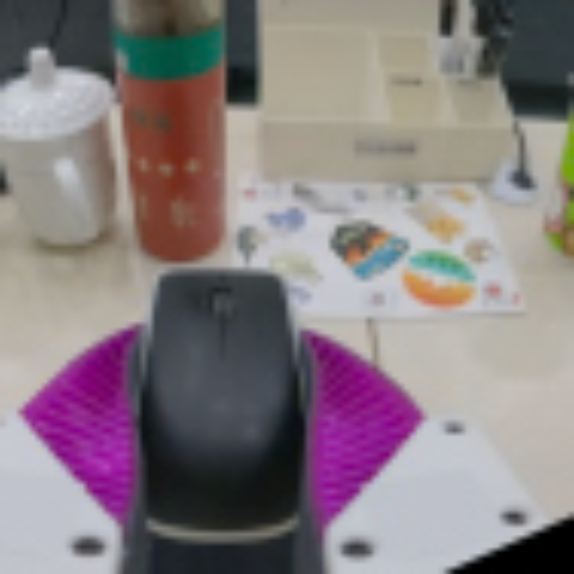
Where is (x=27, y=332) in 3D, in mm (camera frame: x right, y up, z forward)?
(-163, -37, 317)

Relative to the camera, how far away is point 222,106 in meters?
0.305

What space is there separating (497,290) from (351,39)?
0.846ft

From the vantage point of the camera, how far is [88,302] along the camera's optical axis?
34.1 cm

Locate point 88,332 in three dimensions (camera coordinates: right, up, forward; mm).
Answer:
(-123, -34, 324)

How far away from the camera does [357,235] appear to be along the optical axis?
1.319 feet

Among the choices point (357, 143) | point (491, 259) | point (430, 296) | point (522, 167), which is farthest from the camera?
point (522, 167)

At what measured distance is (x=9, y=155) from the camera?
29.7 cm

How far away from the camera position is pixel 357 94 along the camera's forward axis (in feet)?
1.443

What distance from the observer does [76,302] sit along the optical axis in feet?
1.111

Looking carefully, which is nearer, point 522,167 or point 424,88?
point 424,88

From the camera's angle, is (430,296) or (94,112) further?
(430,296)

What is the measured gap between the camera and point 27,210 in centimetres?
33.7

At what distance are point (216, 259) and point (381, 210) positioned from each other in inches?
5.49

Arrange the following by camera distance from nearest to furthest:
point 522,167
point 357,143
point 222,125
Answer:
point 222,125 < point 357,143 < point 522,167

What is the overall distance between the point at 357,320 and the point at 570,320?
0.527 feet

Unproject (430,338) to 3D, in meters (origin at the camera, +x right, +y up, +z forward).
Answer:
(0.093, -0.037, 0.341)

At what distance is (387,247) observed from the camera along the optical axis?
1.298 ft

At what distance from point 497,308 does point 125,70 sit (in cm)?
29.0

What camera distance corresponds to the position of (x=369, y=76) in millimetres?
439

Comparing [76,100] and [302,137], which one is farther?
[302,137]

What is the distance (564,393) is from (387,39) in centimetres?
34.1

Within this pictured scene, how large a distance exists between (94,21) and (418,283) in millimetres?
1599
